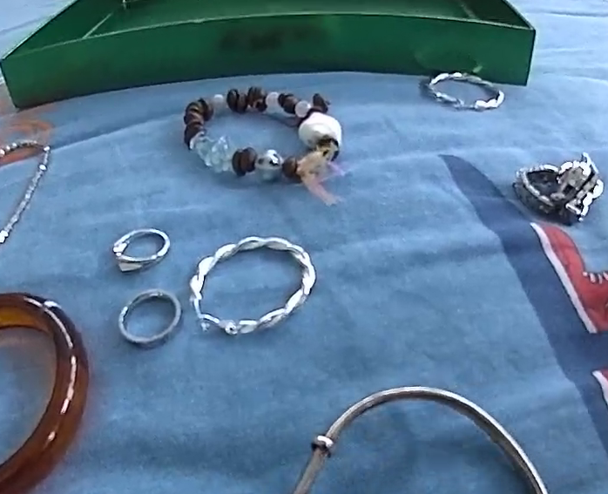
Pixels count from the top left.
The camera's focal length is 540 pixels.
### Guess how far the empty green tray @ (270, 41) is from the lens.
about 26.9 cm

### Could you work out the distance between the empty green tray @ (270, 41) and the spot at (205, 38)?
about 3.4 cm

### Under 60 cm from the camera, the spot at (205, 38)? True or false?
true

